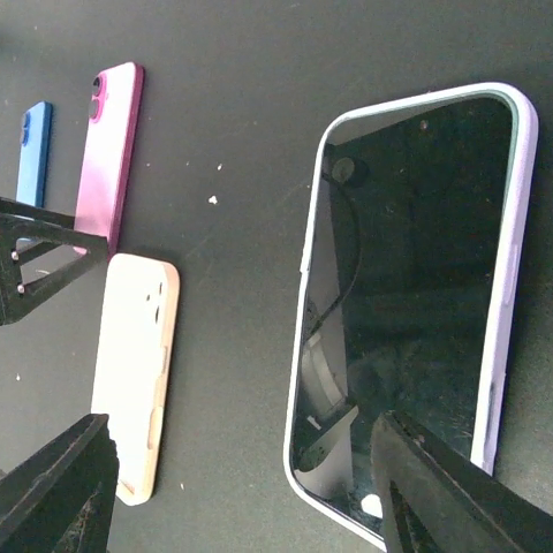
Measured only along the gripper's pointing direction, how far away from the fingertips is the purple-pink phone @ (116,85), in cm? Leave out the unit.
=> 28.3
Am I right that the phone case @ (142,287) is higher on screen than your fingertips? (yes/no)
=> Yes
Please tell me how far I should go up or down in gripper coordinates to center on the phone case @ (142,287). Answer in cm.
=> 6.0 down
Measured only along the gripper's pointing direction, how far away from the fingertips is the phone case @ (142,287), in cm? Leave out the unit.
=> 18.5
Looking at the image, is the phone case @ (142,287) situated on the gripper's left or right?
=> left
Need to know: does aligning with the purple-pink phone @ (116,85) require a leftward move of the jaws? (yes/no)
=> Yes
